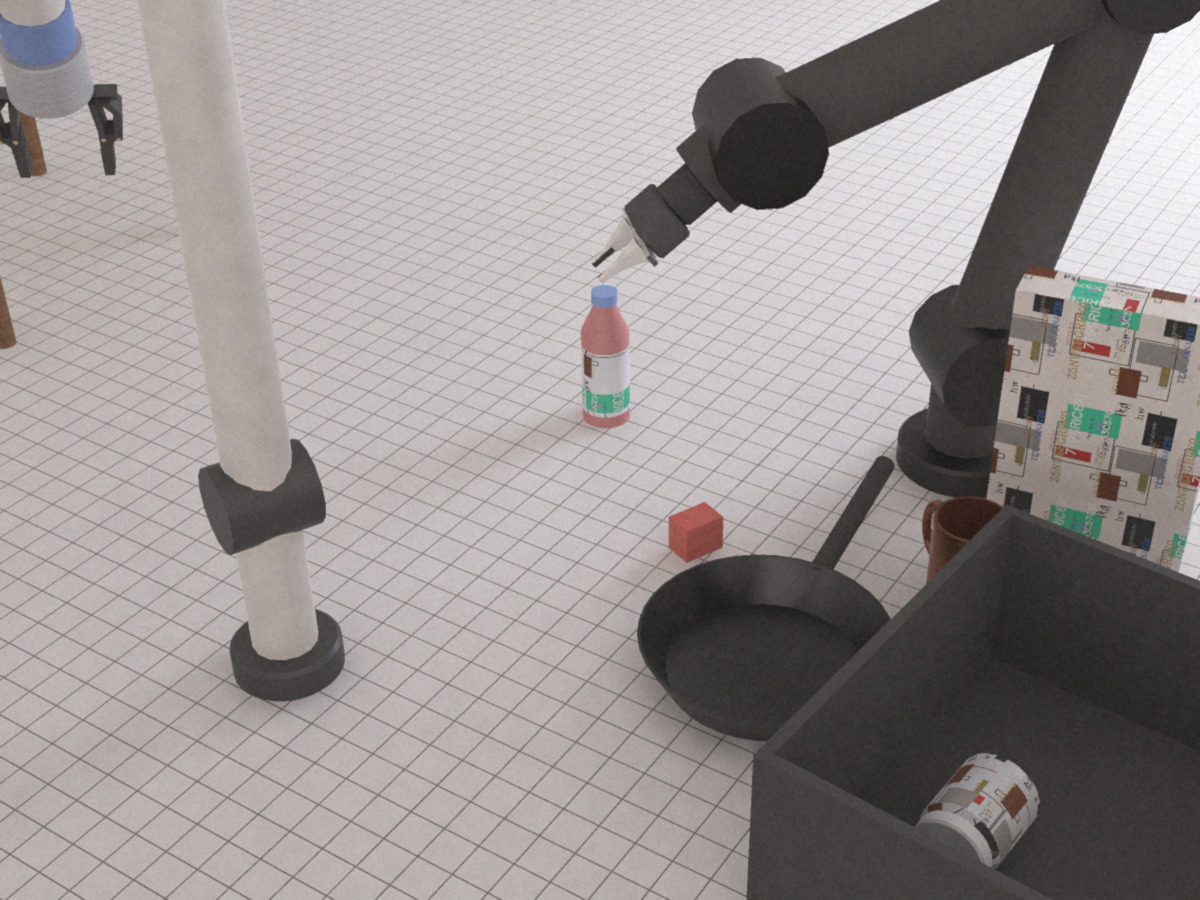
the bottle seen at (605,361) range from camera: 1.84 m
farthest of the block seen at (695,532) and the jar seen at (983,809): the block
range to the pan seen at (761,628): 1.59 m
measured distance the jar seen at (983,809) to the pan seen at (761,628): 0.35 m
